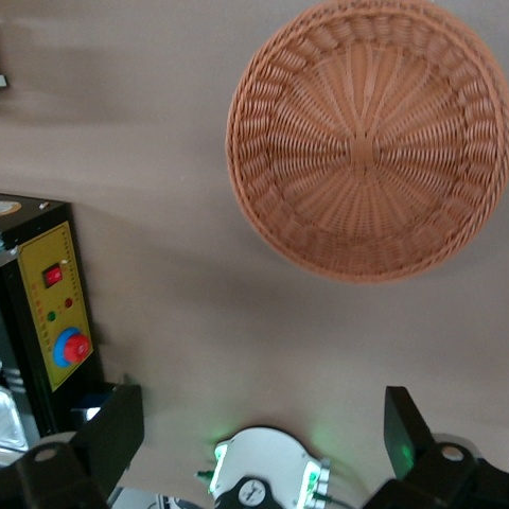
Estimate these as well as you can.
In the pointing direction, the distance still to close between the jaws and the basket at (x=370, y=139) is 32.0 cm.
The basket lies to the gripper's right.
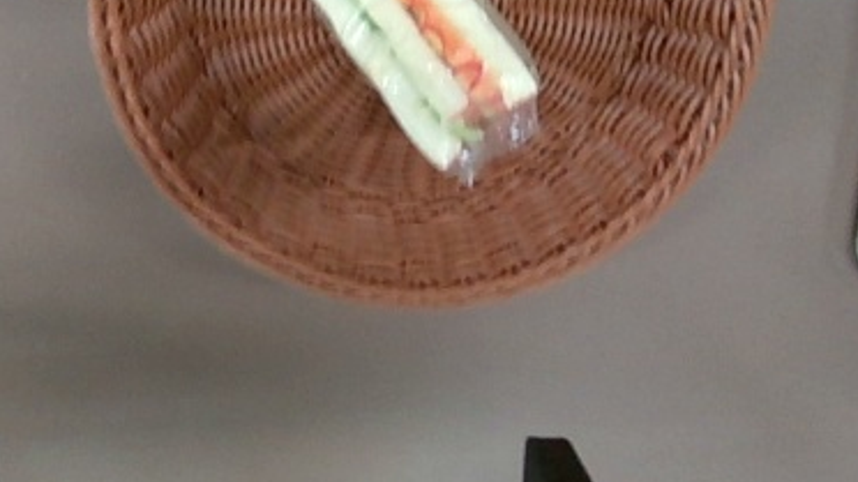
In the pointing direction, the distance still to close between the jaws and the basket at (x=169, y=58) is 27.0 cm.
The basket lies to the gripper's left.
